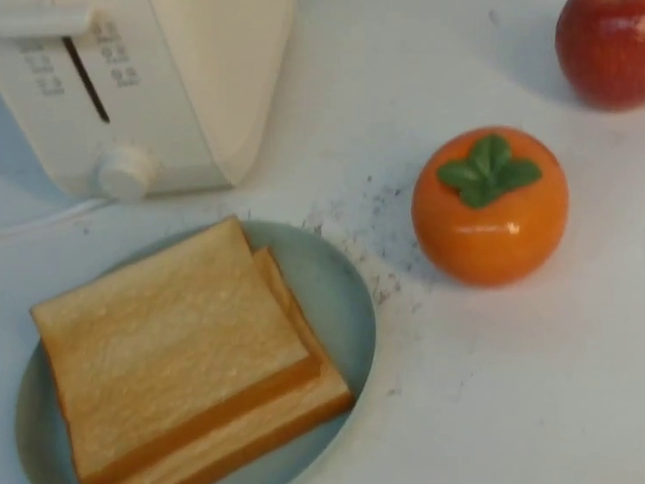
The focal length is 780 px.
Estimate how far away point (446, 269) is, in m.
0.406
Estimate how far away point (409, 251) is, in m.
0.452
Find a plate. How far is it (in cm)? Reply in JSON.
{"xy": [321, 274], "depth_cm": 44.0}
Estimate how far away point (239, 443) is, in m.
0.361
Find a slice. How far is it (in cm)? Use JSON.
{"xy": [174, 345], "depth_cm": 38.8}
